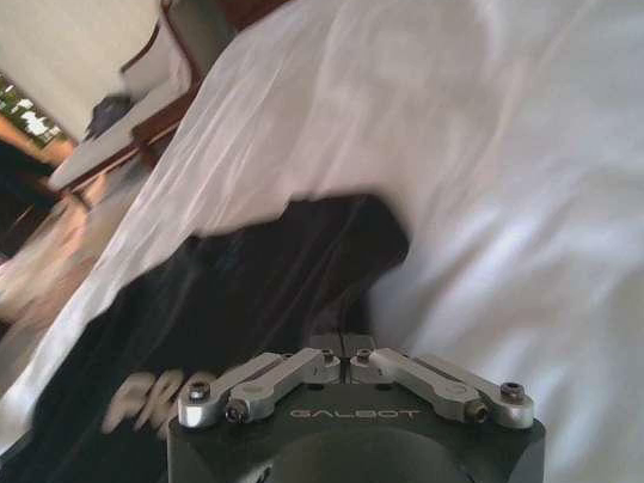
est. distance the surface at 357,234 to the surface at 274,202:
177 mm
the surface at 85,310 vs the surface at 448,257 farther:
the surface at 85,310
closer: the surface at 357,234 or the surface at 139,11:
the surface at 357,234
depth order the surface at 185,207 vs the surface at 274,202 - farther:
the surface at 185,207
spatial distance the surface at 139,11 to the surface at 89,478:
3662 mm
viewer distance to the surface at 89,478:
408 mm
